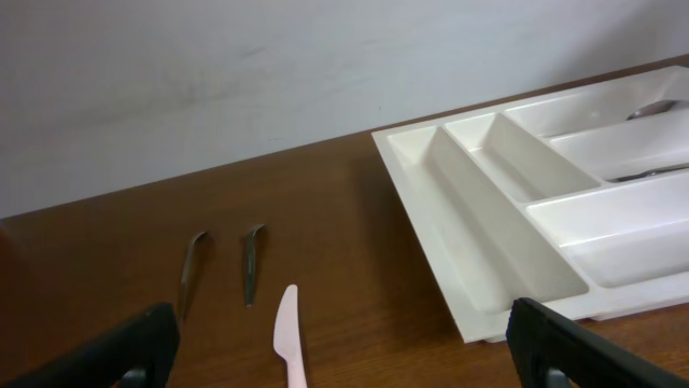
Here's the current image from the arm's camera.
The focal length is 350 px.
Does the end effector have to travel left to line up with the pale plastic knife at (285, 337)?
yes
So how far away from us is the pale plastic knife at (285, 337) in this picture (millimeters)?
290 mm
